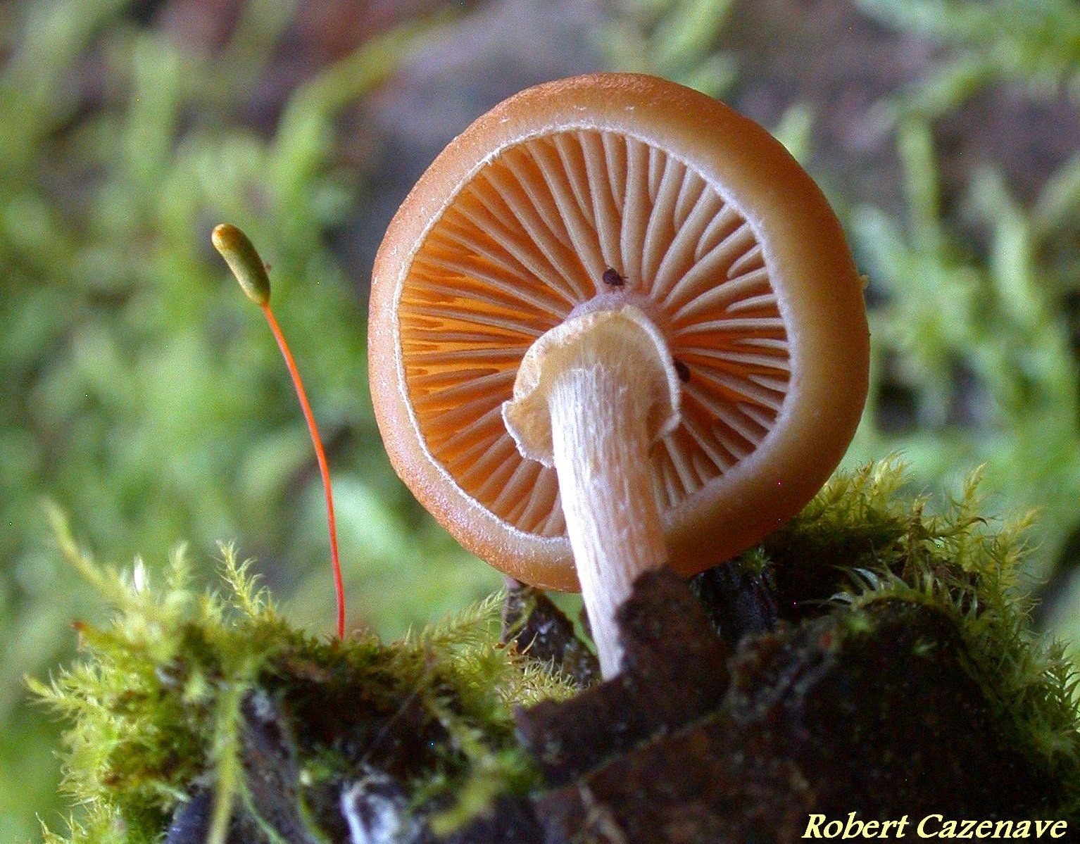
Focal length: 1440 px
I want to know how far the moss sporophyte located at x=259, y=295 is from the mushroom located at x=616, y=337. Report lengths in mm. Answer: 15 millimetres
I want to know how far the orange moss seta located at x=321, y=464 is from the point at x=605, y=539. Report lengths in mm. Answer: 12 millimetres
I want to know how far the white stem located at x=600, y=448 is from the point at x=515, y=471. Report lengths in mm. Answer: 10 millimetres
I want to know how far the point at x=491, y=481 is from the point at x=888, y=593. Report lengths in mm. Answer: 21 millimetres
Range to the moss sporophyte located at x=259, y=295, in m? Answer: 0.061 metres
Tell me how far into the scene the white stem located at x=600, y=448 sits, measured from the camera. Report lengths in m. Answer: 0.059 metres
